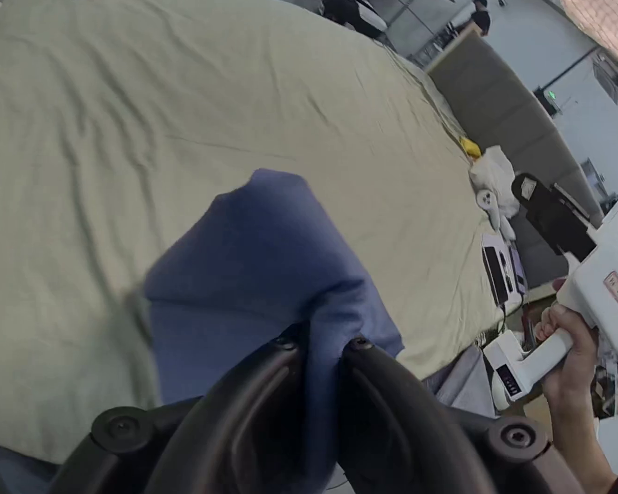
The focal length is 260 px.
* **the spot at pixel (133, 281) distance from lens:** 21.7 centimeters
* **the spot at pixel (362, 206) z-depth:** 41.1 centimeters
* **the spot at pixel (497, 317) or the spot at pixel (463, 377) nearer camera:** the spot at pixel (463, 377)
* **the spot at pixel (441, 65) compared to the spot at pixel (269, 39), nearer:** the spot at pixel (269, 39)
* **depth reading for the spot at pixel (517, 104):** 67.6 centimeters
